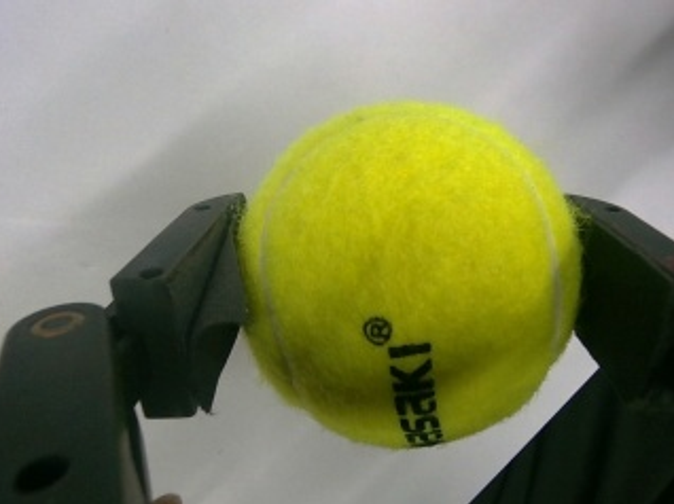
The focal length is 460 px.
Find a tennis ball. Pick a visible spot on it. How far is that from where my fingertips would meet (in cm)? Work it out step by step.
Where the fingertips would meet: pixel (402, 234), depth ~ 10.8 cm
Tennis ball: pixel (410, 248), depth ~ 6.0 cm
Forward = object depth - fingertip depth = 6.0 - 10.8 = -4.8 cm
Right of the fingertips ~ -0.1 cm
Down from the fingertips ~ 0.4 cm
Distance = sqrt(forward**2 + right**2 + down**2) = sqrt((-4.8)**2 + (-0.1)**2 + 0.4**2) = 4.8 cm
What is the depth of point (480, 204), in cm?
6.3
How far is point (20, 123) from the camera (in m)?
0.13
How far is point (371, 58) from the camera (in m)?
0.15
